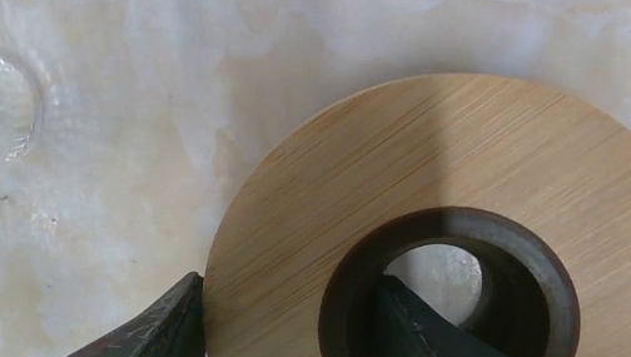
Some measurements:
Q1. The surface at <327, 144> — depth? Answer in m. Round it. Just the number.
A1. 0.12

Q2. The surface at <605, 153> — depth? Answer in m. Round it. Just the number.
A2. 0.12

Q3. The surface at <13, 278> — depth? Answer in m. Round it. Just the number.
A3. 0.16

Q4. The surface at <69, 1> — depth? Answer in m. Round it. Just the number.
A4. 0.15

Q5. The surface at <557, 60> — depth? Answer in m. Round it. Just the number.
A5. 0.14

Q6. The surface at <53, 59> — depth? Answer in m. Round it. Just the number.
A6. 0.15

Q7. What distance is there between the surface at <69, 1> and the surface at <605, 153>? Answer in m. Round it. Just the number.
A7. 0.14

